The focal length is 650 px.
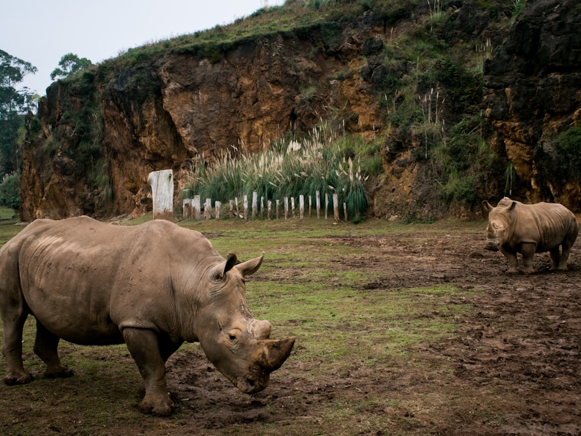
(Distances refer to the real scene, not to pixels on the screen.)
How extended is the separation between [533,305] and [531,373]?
2957 millimetres

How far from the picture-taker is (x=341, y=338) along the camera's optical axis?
22.6 feet

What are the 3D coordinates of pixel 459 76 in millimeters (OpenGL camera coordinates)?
(5994, 5022, -22968)

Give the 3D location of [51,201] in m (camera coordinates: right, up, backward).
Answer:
(-13.53, 0.92, -37.00)

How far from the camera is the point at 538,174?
18344mm

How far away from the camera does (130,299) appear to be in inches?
192

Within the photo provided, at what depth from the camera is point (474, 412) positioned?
184 inches

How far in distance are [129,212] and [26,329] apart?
1062 inches

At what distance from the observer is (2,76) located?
79105 millimetres

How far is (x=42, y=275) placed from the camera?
5.42 meters

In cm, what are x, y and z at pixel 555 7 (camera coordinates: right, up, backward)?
(752, 596, -1834)

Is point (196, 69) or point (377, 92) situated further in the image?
point (196, 69)

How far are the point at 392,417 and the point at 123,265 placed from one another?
7.59 feet

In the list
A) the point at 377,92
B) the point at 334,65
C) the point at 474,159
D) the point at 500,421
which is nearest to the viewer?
the point at 500,421

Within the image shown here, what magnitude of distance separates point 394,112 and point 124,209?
17007mm

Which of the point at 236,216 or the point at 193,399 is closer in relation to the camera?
the point at 193,399

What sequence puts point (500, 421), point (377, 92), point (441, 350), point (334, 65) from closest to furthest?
point (500, 421) < point (441, 350) < point (377, 92) < point (334, 65)

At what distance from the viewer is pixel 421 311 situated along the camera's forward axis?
26.7ft

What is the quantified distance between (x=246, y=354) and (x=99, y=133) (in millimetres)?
33467

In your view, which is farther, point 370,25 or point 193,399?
point 370,25

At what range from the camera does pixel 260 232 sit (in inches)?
778

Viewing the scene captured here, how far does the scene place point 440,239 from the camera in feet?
51.6

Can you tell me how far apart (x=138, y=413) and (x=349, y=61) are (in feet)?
87.3
